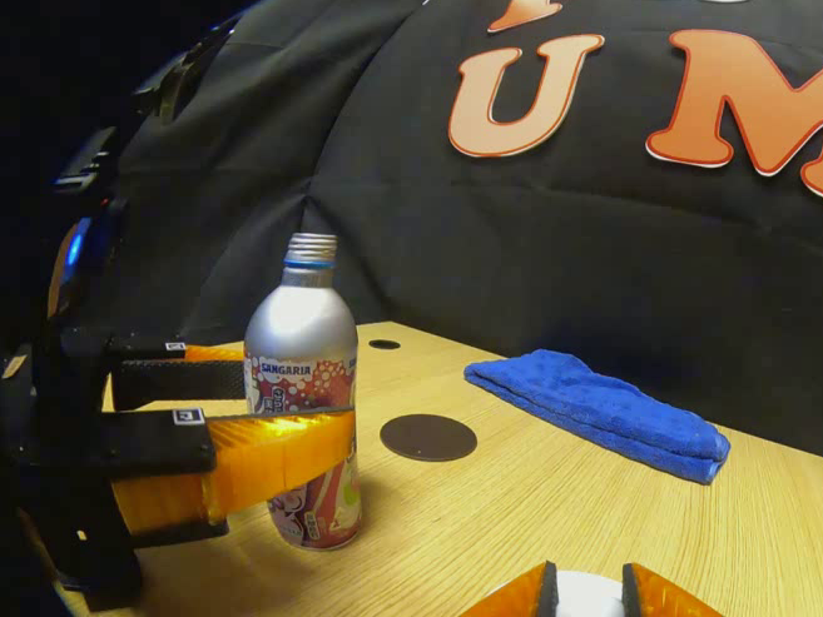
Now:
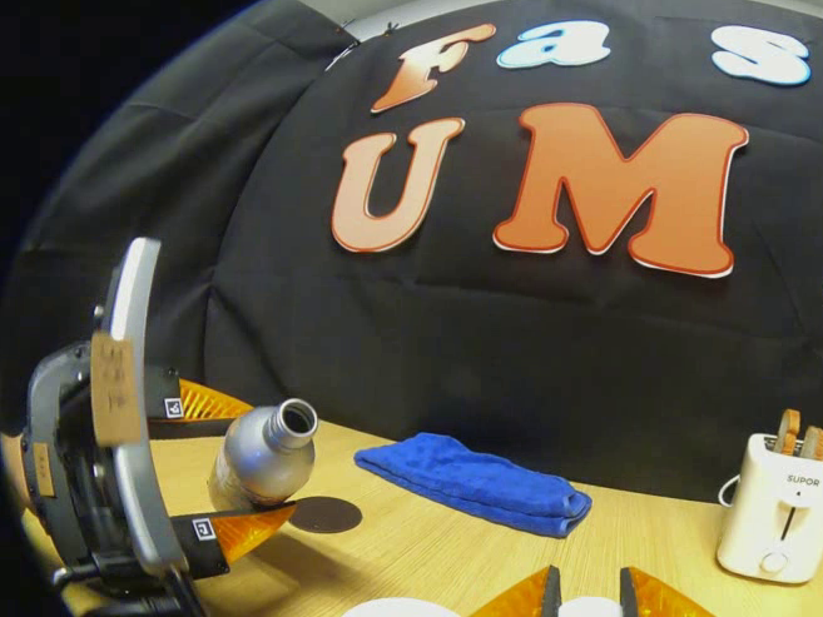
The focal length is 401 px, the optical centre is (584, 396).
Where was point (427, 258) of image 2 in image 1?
[564, 164]
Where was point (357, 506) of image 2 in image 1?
[470, 428]
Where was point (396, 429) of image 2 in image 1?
[511, 345]
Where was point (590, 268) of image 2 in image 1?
[755, 190]
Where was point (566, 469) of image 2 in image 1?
[701, 406]
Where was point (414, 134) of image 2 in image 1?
[543, 48]
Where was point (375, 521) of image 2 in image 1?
[492, 448]
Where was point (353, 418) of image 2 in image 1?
[461, 330]
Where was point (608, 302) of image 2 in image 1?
[773, 228]
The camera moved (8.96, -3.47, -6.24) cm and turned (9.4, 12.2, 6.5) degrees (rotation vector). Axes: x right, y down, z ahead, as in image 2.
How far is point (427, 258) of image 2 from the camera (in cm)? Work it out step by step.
Match in image 1: (564, 164)
Lens distortion: too large to triangulate
Depth ≈ 63.1 cm
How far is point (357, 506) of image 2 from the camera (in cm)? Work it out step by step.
Match in image 1: (470, 428)
Lens distortion: too large to triangulate
Depth ≈ 45.0 cm
